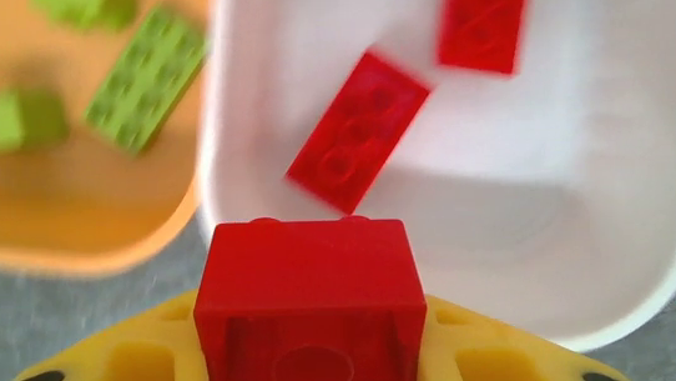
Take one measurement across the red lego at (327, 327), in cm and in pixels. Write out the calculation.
True span ~ 3.0 cm
Opposite edges: (197, 327), (423, 327)
Span in the image = 423 - 197 = 226 px
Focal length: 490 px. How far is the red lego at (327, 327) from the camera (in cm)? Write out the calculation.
Distance = focal length * true span / span in the image = 490 * 3.0 / 226 = 6.5 cm
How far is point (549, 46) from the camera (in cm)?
21.3
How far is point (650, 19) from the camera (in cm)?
18.8
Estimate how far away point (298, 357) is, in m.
0.068
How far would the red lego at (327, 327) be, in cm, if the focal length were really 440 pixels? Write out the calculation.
Distance = focal length * true span / span in the image = 440 * 3.0 / 226 = 5.8 cm
